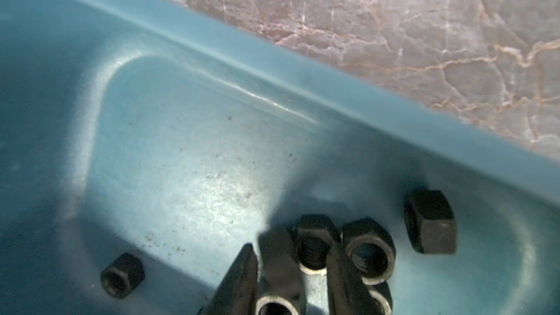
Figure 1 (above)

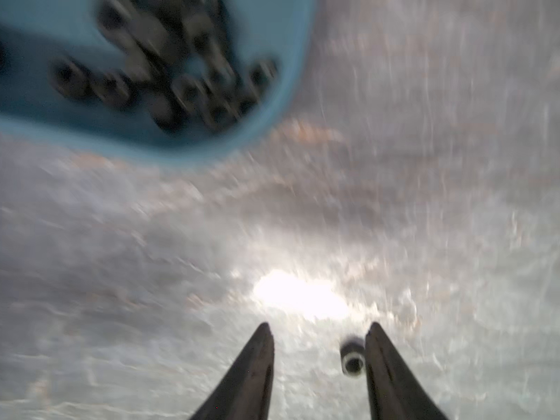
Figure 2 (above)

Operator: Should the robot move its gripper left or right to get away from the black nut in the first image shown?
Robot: Right
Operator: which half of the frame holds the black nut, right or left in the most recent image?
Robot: Left
